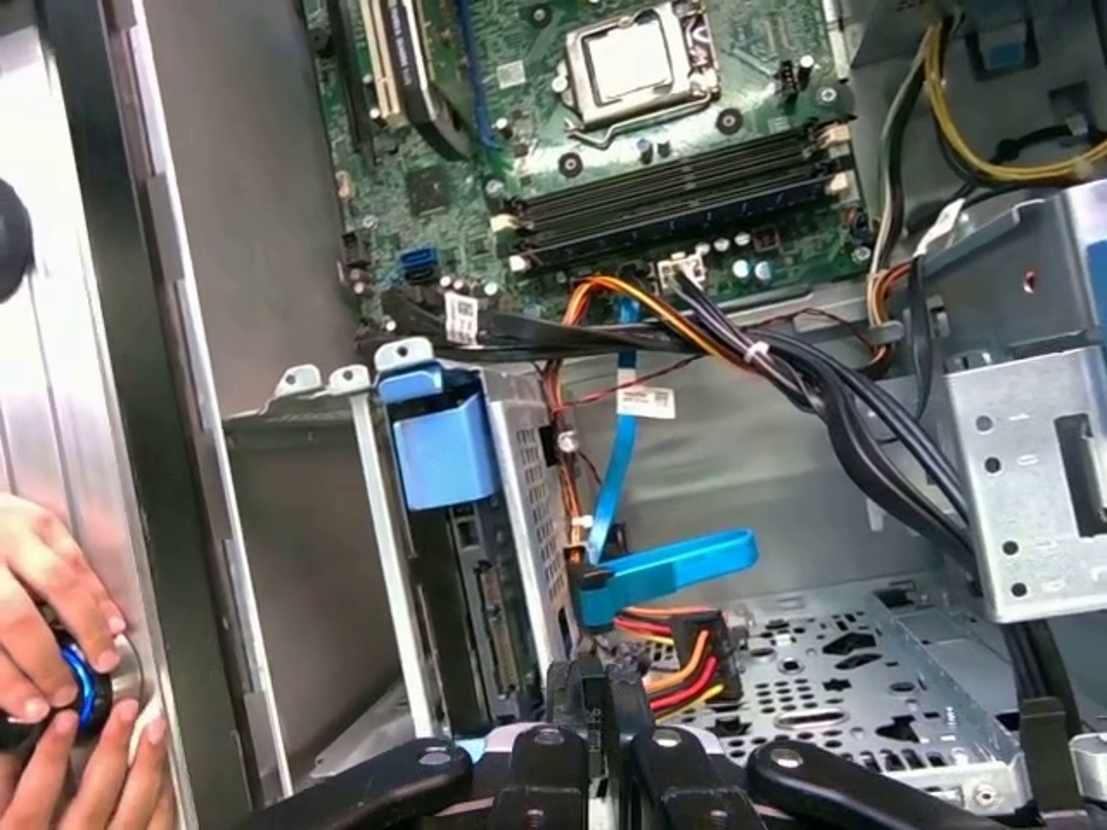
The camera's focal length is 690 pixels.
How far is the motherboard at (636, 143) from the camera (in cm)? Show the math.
Physical size ≈ 24.4 cm
Edge pixels: (335, 166), (849, 128)
Size in the image = sqrt((849 - 335)^2 + (166 - 128)^2) = 515 px
Depth = focal length * physical size / size in the image = 690 * 24.4 / 515 = 32.7 cm
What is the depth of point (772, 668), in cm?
26.7
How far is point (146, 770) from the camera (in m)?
0.382
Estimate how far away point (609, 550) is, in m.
0.285
